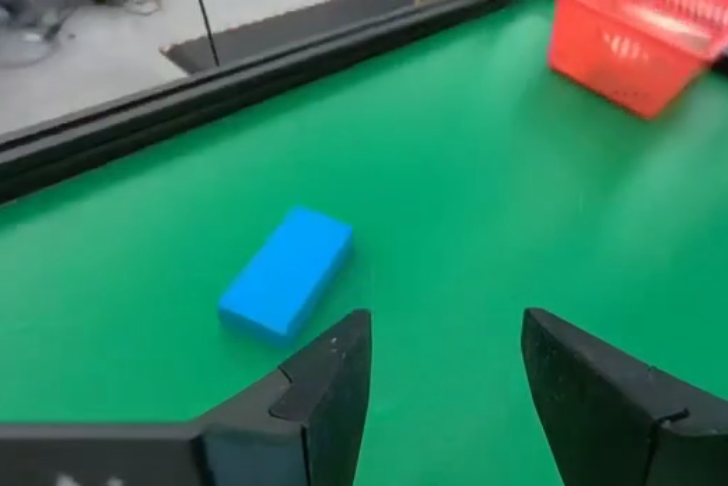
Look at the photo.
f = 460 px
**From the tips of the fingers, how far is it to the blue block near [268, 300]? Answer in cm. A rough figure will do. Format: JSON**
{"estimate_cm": 9}

